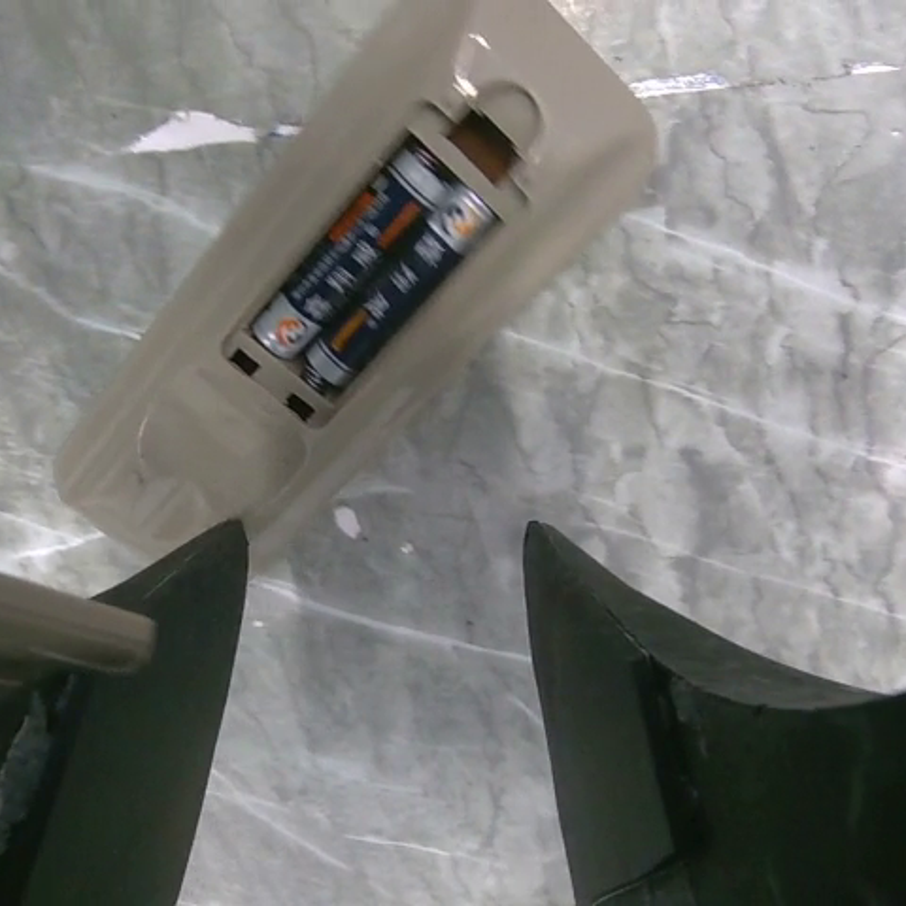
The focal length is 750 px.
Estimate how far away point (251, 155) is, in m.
0.140
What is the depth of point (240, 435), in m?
0.141
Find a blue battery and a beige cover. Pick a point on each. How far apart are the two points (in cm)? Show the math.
Blue battery: pixel (412, 278), depth ≈ 12.7 cm
Beige cover: pixel (189, 444), depth ≈ 14.2 cm
Difference in the image plane ≈ 5.1 cm
Depth difference = 14.2 − 12.7 = 1.5 cm
Straight-line distance = √(difference in the image plane² + depth difference²) = √(5.1² + 1.5²) = 5.3 cm
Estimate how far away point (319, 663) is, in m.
0.190
